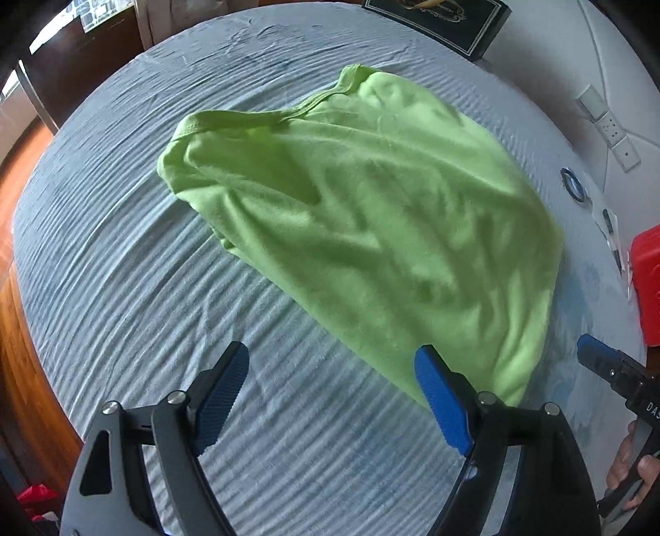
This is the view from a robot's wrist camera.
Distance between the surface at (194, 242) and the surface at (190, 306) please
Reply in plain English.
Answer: The distance separating the surface at (194, 242) and the surface at (190, 306) is roughly 40 millimetres.
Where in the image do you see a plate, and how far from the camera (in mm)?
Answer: I don't see any plate in this image.
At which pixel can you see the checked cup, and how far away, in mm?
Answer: I can't tell, because I don't see any checked cup.
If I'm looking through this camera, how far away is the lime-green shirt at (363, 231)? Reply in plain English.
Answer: The camera is separated from the lime-green shirt at (363, 231) by 141 millimetres.
